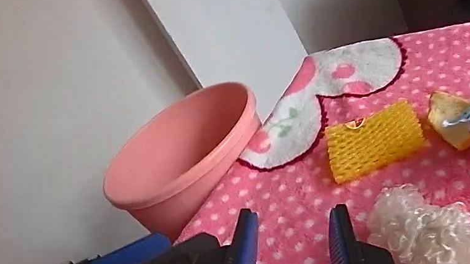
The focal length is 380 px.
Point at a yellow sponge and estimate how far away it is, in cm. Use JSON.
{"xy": [367, 144], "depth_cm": 30.3}
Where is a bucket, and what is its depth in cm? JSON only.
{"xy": [174, 161], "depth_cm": 56.1}
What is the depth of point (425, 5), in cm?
87.3
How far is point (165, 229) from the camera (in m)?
0.394
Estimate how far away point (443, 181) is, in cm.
25.0
